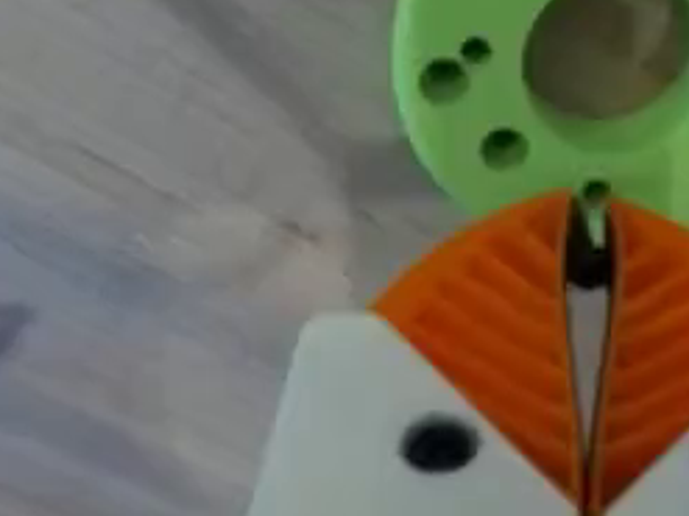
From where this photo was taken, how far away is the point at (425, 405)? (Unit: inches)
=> Approx. 5.8 inches
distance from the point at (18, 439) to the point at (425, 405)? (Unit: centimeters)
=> Approx. 15.5 centimeters
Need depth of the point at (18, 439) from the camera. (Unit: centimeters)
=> Approx. 27.3 centimeters
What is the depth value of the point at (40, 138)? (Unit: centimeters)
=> Approx. 23.1 centimeters
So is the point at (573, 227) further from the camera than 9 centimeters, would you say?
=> Yes
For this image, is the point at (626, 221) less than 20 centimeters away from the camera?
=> Yes
